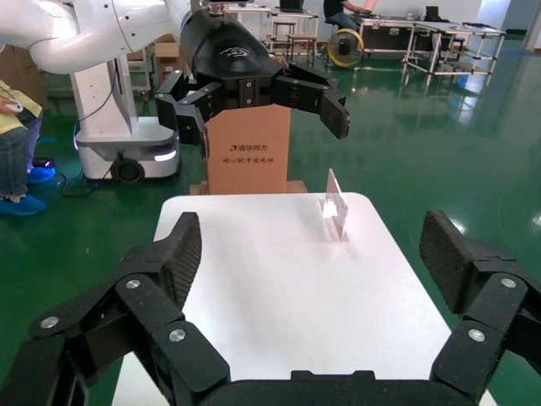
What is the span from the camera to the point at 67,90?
4.070 m

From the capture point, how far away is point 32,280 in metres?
1.791

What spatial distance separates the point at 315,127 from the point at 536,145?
6.269 ft

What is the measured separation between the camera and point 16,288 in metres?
1.747

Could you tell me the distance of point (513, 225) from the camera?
210.4cm

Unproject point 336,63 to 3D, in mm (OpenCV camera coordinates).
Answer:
(868, -1845, 4830)

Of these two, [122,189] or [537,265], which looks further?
[122,189]

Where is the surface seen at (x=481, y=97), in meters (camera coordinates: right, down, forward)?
(2.401, -1.199, 4.060)

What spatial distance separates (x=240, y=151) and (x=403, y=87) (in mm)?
3616

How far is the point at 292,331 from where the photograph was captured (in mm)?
628

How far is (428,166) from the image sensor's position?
2.755 meters

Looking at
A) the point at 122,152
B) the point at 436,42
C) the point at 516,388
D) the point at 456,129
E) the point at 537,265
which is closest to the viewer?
the point at 516,388

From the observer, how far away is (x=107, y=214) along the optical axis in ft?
7.383

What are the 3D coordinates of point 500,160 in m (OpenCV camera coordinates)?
(1.810, -0.337, 2.800)

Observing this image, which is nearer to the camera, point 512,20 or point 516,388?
point 516,388

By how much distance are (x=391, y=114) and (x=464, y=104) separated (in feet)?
2.986

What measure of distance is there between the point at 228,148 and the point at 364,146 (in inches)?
72.40

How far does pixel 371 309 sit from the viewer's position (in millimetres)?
657

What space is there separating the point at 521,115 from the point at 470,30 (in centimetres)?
138.5

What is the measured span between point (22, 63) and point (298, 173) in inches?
100.05

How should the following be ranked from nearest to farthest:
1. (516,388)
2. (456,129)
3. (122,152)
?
(516,388)
(122,152)
(456,129)

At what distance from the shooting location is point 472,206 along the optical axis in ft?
7.506

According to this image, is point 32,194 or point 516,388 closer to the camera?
point 516,388
